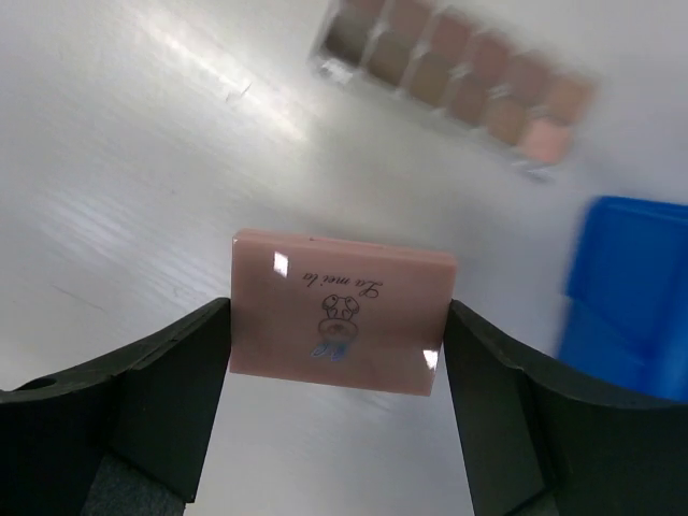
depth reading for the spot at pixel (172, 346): 10.0 centimetres
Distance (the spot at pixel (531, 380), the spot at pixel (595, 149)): 17.8 centimetres
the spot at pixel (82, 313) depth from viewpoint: 22.4 centimetres
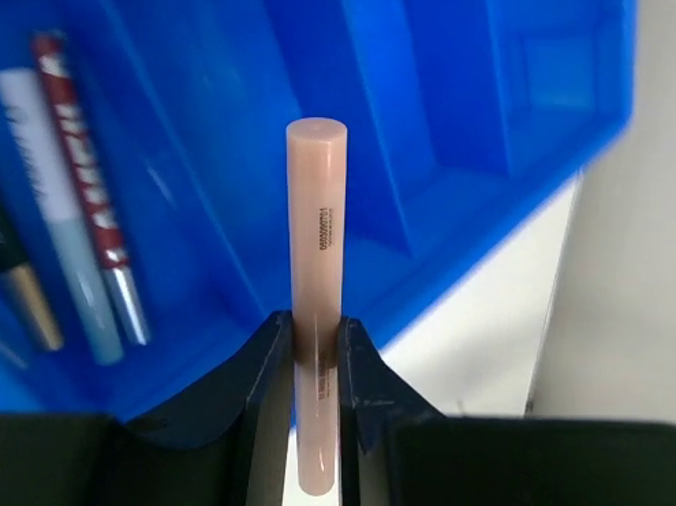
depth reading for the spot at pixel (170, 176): 21.1 centimetres
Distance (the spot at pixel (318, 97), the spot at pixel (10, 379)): 17.2 centimetres
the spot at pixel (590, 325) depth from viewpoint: 57.1 centimetres
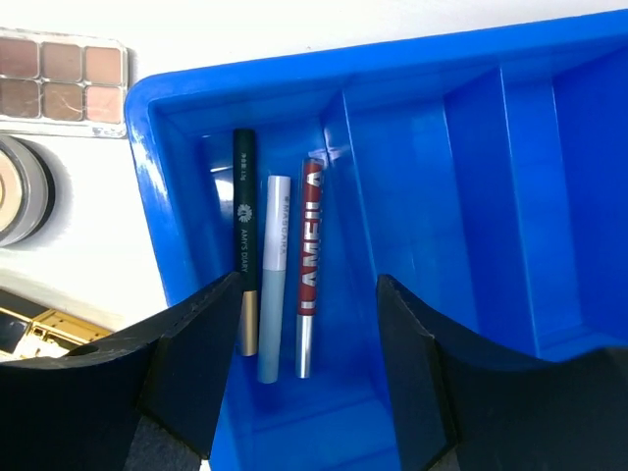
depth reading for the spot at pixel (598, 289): 25.9 centimetres
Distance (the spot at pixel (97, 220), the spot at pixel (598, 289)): 32.3 centimetres
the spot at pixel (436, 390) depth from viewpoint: 7.2 centimetres
